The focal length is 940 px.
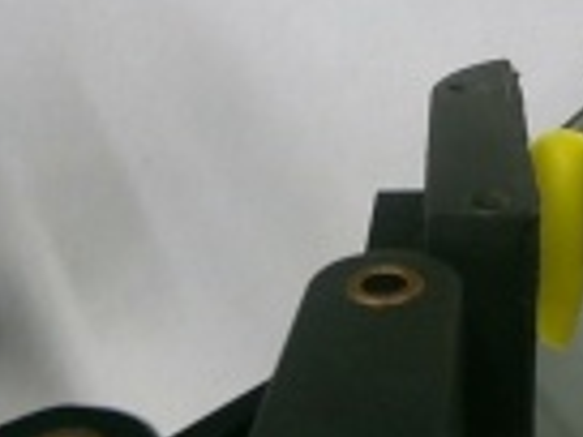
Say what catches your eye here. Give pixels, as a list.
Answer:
- small yellow earplug (563, 229)

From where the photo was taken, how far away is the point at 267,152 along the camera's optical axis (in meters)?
0.260

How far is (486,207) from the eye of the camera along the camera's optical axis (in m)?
0.077

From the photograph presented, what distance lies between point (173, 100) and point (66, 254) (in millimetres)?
53

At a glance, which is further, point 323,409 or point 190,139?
point 190,139

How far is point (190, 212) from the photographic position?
265 millimetres

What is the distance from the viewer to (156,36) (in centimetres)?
29.7

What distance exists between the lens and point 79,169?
29.3 cm

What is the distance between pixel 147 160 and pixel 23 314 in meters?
0.055

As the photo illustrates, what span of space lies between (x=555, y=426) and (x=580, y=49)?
0.091 m

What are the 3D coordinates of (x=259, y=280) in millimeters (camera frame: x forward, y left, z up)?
(246, 7, -16)

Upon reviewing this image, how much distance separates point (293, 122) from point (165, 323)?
0.206 ft

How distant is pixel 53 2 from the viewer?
32.7cm

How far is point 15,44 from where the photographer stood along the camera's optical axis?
32.9cm

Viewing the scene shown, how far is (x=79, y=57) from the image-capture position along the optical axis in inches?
12.24

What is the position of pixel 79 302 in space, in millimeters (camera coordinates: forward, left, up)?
(275, 56, -22)
